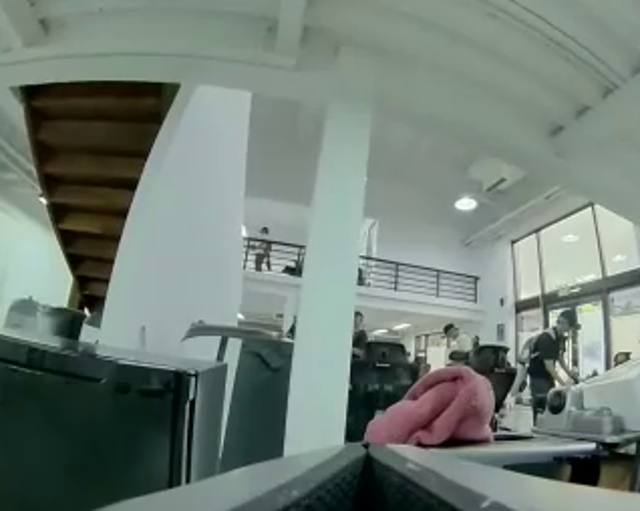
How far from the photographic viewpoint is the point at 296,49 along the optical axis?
149.0 cm

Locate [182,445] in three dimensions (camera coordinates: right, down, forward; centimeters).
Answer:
(-13.4, 17.2, 24.3)

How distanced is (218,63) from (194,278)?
60.56 inches

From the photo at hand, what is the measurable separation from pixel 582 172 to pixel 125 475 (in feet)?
9.206

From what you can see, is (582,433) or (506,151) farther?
(506,151)

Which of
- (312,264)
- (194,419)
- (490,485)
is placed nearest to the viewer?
(490,485)

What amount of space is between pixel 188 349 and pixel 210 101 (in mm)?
1617

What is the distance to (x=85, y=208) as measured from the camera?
7.949ft

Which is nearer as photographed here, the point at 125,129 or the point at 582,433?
the point at 582,433

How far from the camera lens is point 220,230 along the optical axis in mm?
3092

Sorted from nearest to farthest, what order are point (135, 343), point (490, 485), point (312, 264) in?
point (490, 485)
point (312, 264)
point (135, 343)

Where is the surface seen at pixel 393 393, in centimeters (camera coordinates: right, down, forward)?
(52.6, 101.0, 203.1)

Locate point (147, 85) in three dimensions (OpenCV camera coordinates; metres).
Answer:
(-1.186, -1.173, 1.879)

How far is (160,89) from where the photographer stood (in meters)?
1.878

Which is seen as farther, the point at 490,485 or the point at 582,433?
the point at 582,433

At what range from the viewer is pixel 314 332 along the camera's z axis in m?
1.122

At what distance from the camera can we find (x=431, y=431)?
137mm

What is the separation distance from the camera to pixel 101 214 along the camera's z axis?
8.259 feet

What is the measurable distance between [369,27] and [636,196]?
2.710 metres

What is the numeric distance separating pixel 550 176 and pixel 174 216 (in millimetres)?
2598

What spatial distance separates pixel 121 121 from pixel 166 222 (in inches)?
42.65

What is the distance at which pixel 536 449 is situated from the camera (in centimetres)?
11.2

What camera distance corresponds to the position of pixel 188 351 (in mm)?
1551
